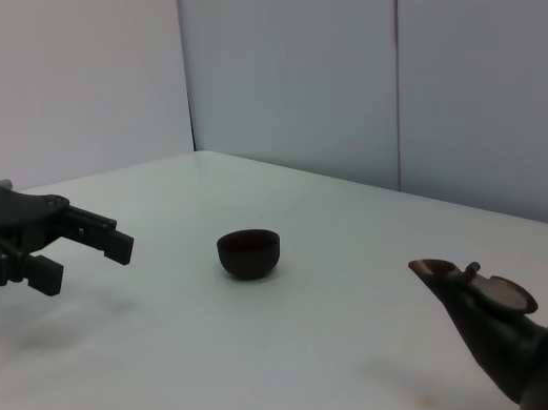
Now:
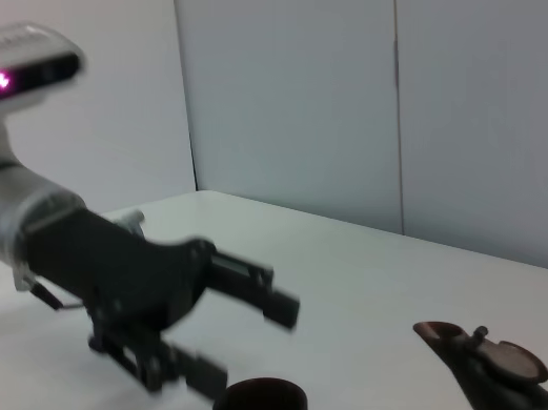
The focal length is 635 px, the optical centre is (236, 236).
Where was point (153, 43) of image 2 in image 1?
out of view
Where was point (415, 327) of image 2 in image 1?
[410, 264]
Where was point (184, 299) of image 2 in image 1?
moved
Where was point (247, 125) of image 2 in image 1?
[244, 83]
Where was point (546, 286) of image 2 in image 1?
[538, 238]
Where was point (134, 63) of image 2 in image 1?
[129, 19]
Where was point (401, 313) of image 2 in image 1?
[395, 264]
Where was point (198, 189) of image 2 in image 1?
[195, 150]
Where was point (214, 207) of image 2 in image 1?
[210, 166]
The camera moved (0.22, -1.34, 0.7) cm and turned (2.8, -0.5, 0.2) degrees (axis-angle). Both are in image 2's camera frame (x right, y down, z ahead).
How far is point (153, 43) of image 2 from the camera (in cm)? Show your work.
Match in image 1: out of view, so can't triangulate
Estimated depth ≈ 91.0 cm
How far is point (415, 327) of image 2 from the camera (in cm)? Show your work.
Match in image 1: (410, 264)
Lens distortion: small
Corrected for the turn = (410, 264) rotated by (-2.8, 0.5, -0.2) degrees = (417, 295)
Disparity in y = 295 - 327 = -32 px
Pixels from centre = 295 - 236 = 59 px
Depth = (focal length · move down - pixels from centre · move ahead) / disparity = (635 · (-1.34) - 59 · 0.7) / (-32) = (-850.9 - 41.3) / (-32) = -892.2 / (-32) = 27.9 cm
